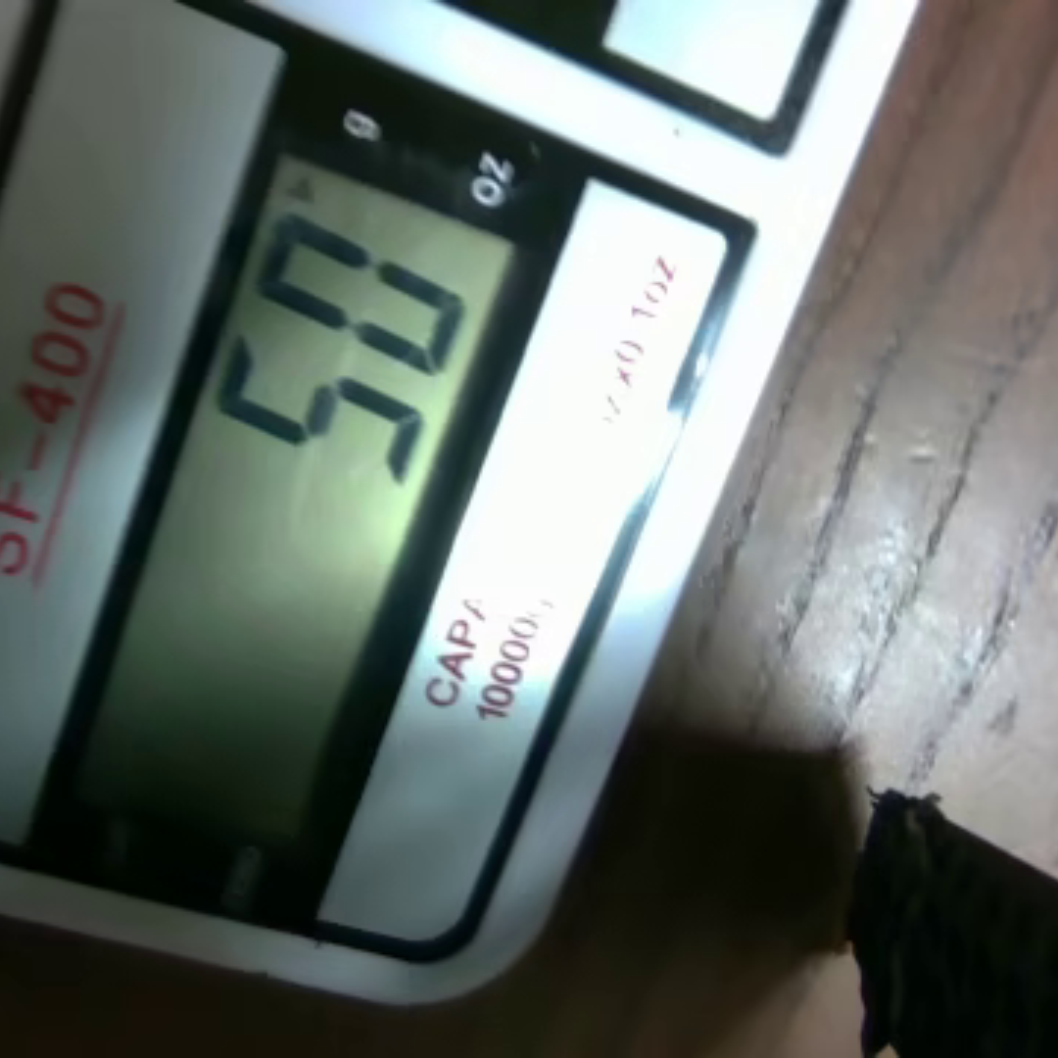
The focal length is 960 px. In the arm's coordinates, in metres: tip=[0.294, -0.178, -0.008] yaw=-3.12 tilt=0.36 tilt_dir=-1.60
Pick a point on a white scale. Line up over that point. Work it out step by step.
White scale: pixel (119, 365)
Where the gripper would land: (403, 868)
Offset right in the image ≈ -0.022 m
Offset up in the image ≈ 0.048 m
Image right, in the arm's axes = (cos(yaw), sin(yaw)) = (cos(-3.12), sin(-3.12)) = (-1.000, -0.022)
Image up, in the arm's axes = (-sin(yaw), cos(yaw)) = (0.022, -1.000)
Move = offset right × image right + offset up × image up = -0.022 × (-1.000, -0.022) + 0.048 × (0.022, -1.000) = (0.023, -0.048) m
Target = tip + move = (0.294, -0.178) + (0.023, -0.048) = (0.317, -0.226) m
Length of the move = √(0.023² + (-0.048)²) = 0.053 m
Lined up before moving (within 0.02 m)? 0.053 ≥ 0.02, so no
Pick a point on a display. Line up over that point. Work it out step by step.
Display: pixel (345, 348)
Where the gripper would land: (403, 868)
Offset right in the image ≈ -0.005 m
Offset up in the image ≈ 0.050 m
Image right, in the arm's axes = (cos(yaw), sin(yaw)) = (cos(-3.12), sin(-3.12)) = (-1.000, -0.022)
Image up, in the arm's axes = (-sin(yaw), cos(yaw)) = (0.022, -1.000)
Move = offset right × image right + offset up × image up = -0.005 × (-1.000, -0.022) + 0.050 × (0.022, -1.000) = (0.006, -0.050) m
Target = tip + move = (0.294, -0.178) + (0.006, -0.050) = (0.300, -0.228) m
Length of the move = √(0.006² + (-0.050)²) = 0.050 m
Lined up before moving (within 0.02 m)? 0.050 ≥ 0.02, so no
